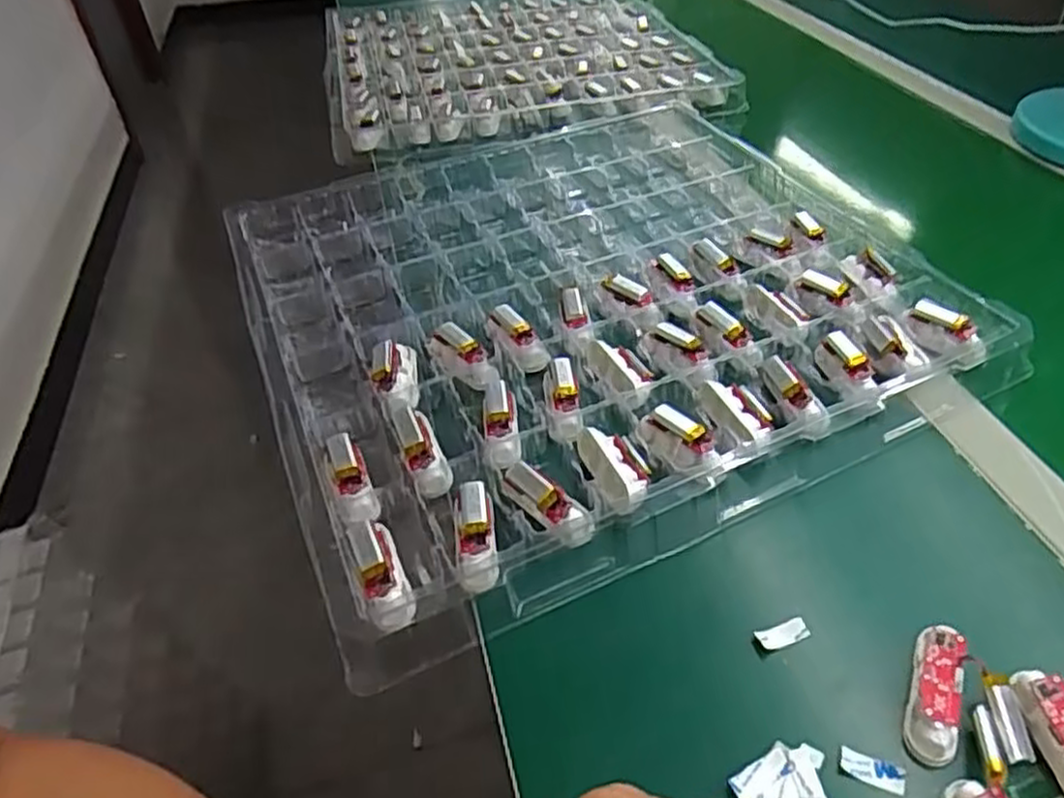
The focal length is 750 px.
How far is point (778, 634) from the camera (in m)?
0.365
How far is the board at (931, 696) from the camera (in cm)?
33.5
